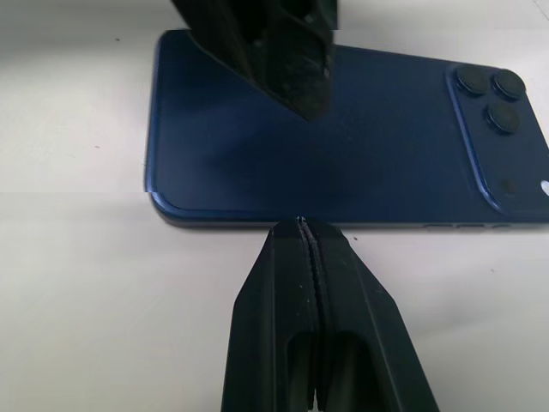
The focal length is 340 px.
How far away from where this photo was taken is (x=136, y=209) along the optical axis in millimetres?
105

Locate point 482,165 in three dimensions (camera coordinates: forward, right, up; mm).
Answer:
(136, 86, 16)

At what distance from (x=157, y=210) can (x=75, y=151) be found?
0.04 m

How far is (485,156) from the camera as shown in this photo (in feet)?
0.45

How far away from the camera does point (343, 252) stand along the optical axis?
0.239 feet

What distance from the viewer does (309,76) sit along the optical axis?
0.08 m

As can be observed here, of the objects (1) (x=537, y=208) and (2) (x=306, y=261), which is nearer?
(2) (x=306, y=261)

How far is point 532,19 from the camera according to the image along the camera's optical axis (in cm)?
19.5

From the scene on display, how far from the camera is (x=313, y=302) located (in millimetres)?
61

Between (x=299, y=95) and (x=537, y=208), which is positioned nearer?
(x=299, y=95)

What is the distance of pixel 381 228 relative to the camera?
12.1 cm

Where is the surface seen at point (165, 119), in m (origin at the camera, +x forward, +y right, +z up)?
(0.109, -0.034, 0.028)

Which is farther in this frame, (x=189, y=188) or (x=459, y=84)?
(x=459, y=84)

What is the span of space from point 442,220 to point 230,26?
99mm

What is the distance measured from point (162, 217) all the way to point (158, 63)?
0.05 m

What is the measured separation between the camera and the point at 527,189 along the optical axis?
5.31 inches

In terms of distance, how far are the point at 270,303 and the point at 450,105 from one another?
0.13 m

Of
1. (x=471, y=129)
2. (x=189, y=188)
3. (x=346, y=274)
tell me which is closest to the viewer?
(x=346, y=274)

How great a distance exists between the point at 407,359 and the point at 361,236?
6.5 cm

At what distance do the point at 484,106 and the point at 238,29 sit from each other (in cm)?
12.7

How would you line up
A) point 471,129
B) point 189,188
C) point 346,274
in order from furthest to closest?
point 471,129 > point 189,188 > point 346,274

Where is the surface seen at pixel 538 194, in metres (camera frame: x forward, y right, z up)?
(0.135, 0.108, 0.005)

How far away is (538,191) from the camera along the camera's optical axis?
0.14 m
